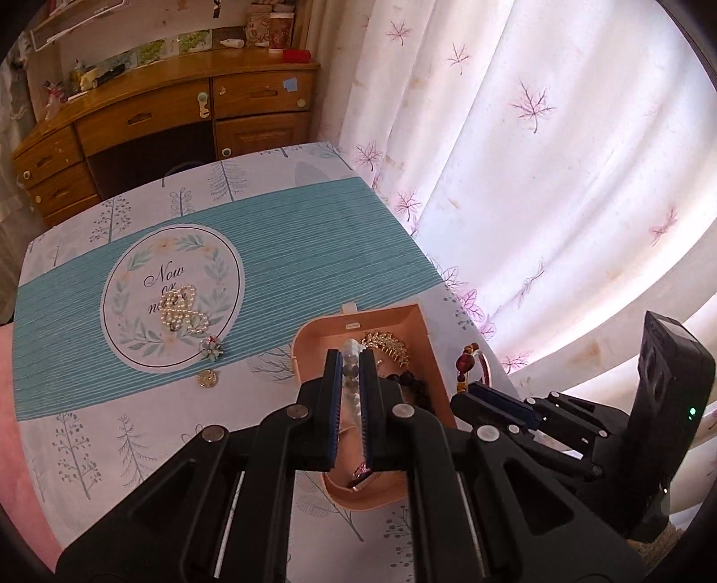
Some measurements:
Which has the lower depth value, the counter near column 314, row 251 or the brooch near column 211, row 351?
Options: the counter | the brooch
the brooch
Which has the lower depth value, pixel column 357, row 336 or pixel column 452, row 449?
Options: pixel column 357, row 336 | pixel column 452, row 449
pixel column 452, row 449
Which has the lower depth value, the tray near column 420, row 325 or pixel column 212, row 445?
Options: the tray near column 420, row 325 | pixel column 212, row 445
pixel column 212, row 445
